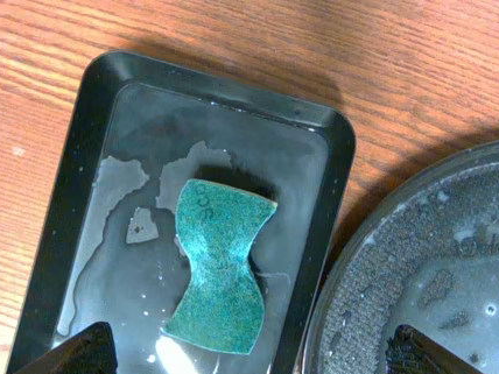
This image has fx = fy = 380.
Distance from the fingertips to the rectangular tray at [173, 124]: 22.7 cm.
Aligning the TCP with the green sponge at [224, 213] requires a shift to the left.
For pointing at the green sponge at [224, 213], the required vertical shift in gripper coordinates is down.
